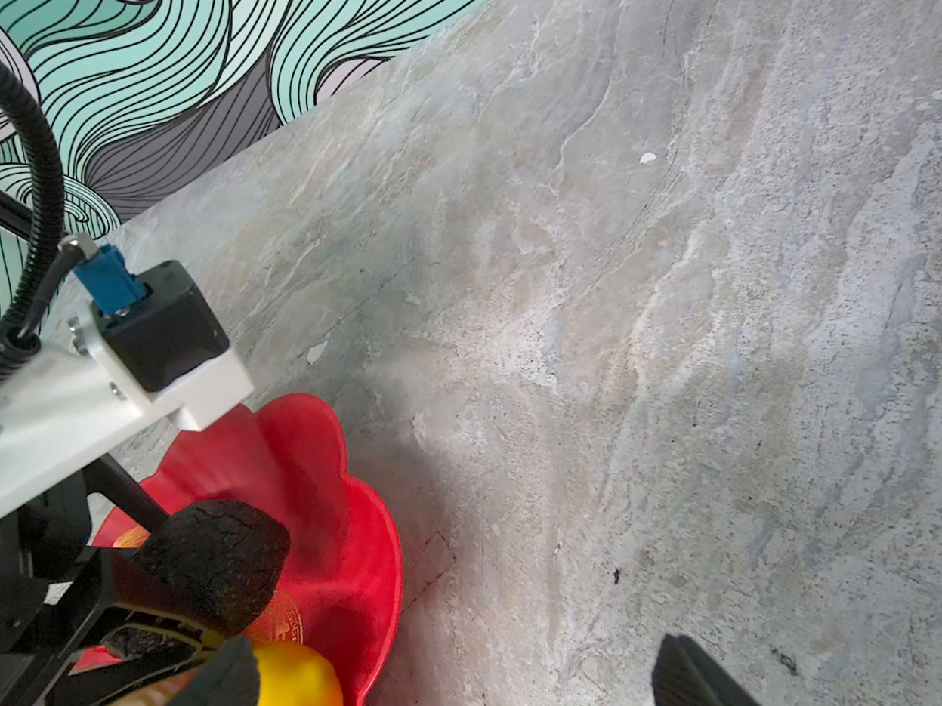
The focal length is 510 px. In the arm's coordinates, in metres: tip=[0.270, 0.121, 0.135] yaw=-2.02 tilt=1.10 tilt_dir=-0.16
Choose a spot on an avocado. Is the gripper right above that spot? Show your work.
Avocado: pixel (218, 562)
Going straight down, the gripper lands at: (618, 686)
Offset right in the image ≈ -0.147 m
Offset up in the image ≈ 0.044 m
Image right, in the arm's axes = (cos(yaw), sin(yaw)) = (cos(-2.02), sin(-2.02)) = (-0.434, -0.901)
Image up, in the arm's axes = (-sin(yaw), cos(yaw)) = (0.901, -0.434)
Move = offset right * image right + offset up * image up = -0.147 * (-0.434, -0.901) + 0.044 * (0.901, -0.434) = (0.103, 0.113) m
New position = tip + move = (0.270, 0.121) + (0.103, 0.113) = (0.373, 0.234) m
Length of the move = sqrt(0.103^2 + 0.113^2) = 0.153 m
Lined up (within 0.02 m)? 0.153 >= 0.02, so no
